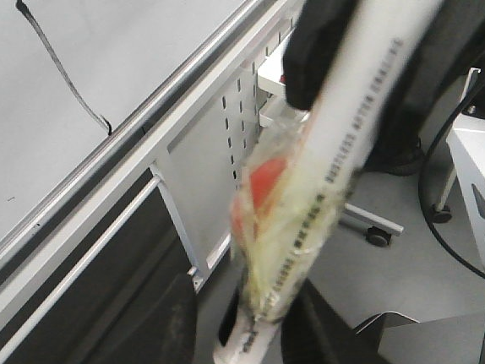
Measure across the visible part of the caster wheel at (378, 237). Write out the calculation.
Real size: about 6.6 cm
Opposite edges: (367, 232), (389, 242)
Size in pixels = sqrt((389 - 367)^2 + (242 - 232)^2) = 24 px
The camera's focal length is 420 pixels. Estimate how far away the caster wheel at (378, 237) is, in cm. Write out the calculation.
Depth = focal length * real size / size in pixels = 420 * 6.6 / 24 = 115.5 cm
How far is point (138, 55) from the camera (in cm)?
39.2
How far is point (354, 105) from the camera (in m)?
0.075
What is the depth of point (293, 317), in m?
0.098
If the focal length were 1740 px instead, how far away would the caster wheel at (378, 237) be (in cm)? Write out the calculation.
Depth = focal length * real size / size in pixels = 1740 * 6.6 / 24 = 478.5 cm
